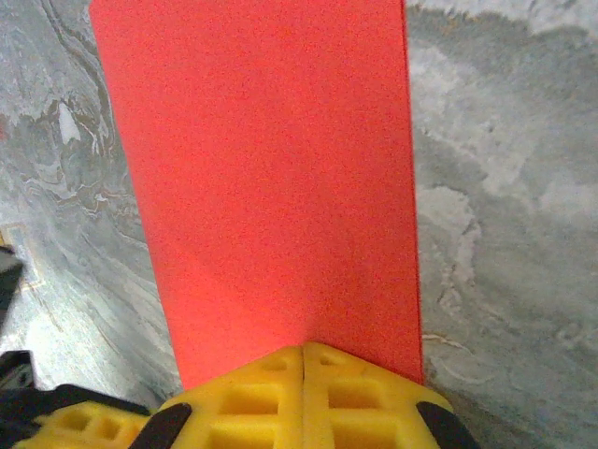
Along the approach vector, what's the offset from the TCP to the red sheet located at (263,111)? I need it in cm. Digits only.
1.7
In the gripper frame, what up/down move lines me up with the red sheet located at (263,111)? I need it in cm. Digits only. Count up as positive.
6.0
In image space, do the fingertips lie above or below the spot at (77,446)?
above
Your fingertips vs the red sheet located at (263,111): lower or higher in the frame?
lower
